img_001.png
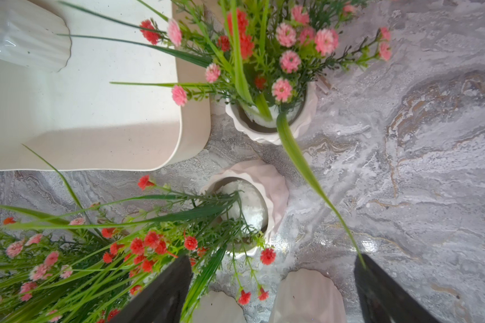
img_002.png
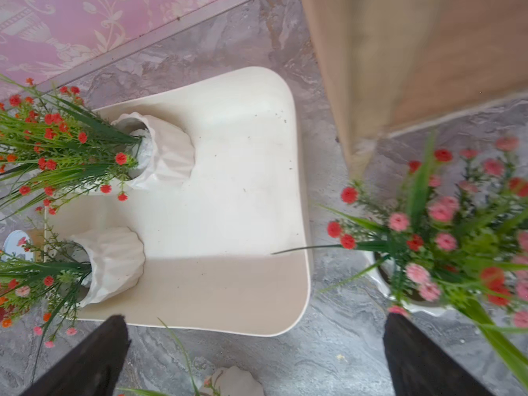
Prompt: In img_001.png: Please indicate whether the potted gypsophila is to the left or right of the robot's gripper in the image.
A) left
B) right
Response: A

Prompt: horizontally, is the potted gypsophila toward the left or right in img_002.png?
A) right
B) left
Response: A

